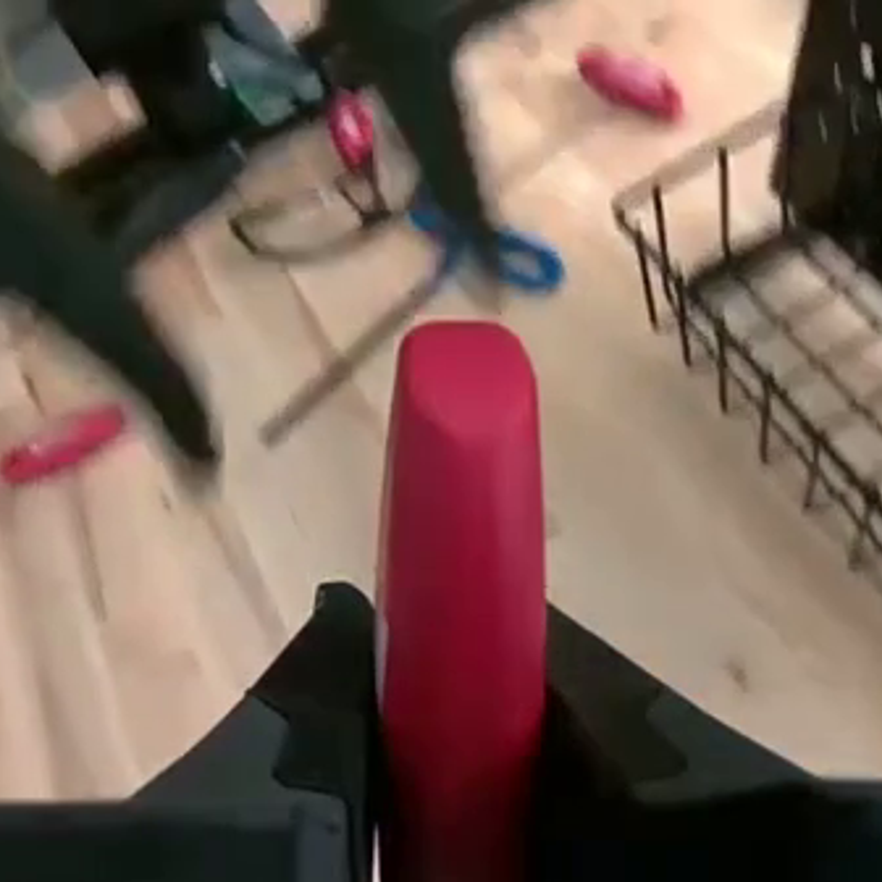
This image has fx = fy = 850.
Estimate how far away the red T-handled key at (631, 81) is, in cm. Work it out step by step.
True size ≈ 6.9 cm
Opposite edges: (578, 62), (682, 100)
Size in the image = √((682 - 578)² + (100 - 62)²) = 111 px
Depth = focal length · true size / size in the image = 850 · 6.9 / 111 = 52.8 cm
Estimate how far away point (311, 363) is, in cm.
46.8
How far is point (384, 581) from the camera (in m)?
0.07
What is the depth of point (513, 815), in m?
0.07
